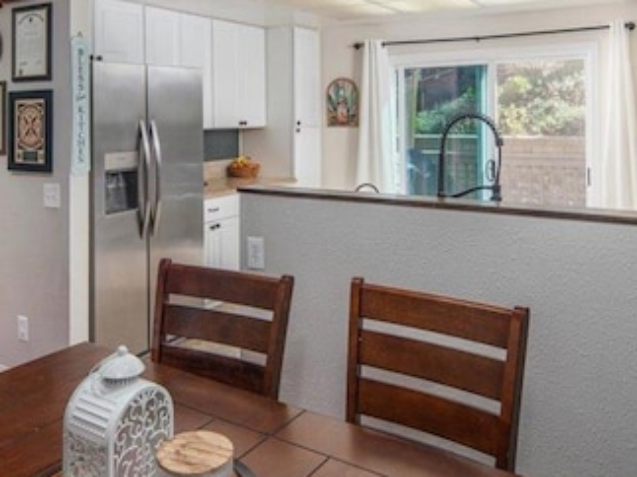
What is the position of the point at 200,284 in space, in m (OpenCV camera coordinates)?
(-0.32, 0.13, 1.85)

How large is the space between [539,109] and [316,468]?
4.38 m

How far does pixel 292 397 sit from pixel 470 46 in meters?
3.61

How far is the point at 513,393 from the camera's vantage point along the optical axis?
4.44 ft

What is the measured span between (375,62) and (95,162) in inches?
107

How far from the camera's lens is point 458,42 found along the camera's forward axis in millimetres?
5256

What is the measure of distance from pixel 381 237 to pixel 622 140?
9.66 ft

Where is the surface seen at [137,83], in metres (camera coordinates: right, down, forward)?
(-1.01, -0.85, 3.82)

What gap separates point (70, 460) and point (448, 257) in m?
1.40

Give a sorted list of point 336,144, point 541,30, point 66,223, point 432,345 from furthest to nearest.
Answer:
point 336,144 → point 541,30 → point 66,223 → point 432,345

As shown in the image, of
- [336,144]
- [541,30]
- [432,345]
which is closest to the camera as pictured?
[432,345]

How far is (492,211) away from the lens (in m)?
2.06

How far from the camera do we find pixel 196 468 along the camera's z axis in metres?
0.92

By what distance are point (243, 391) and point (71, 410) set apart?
646mm

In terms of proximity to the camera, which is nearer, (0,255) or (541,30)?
(0,255)

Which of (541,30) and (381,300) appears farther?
(541,30)

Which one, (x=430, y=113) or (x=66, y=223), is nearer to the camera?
(x=66, y=223)

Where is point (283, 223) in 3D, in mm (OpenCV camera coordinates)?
(-132, -51, 2514)

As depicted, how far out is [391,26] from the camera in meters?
5.48

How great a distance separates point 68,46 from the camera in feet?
11.1

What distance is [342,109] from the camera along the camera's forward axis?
5727mm

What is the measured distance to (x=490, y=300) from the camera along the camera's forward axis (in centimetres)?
207

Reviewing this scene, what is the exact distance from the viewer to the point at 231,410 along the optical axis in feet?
4.86
